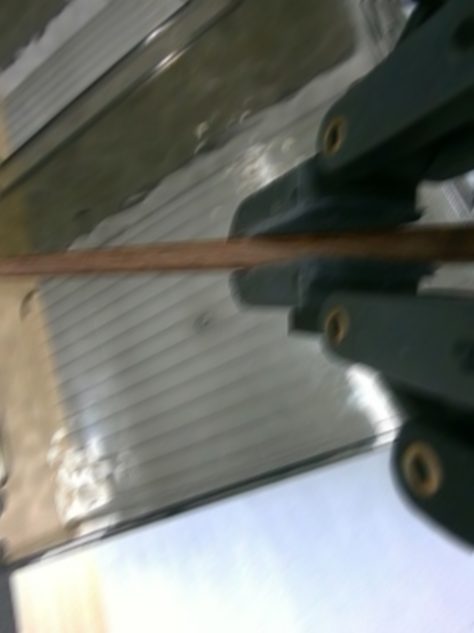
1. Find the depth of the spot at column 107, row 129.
19.3 cm
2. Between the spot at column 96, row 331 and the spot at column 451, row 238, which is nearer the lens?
the spot at column 451, row 238
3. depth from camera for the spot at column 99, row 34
28.8 cm
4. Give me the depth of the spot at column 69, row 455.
25.2 cm
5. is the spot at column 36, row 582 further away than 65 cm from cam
no
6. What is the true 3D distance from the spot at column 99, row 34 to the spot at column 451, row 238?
31.0 cm
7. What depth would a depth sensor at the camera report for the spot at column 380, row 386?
17.9 cm
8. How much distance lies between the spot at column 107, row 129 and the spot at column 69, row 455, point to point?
18.1 cm
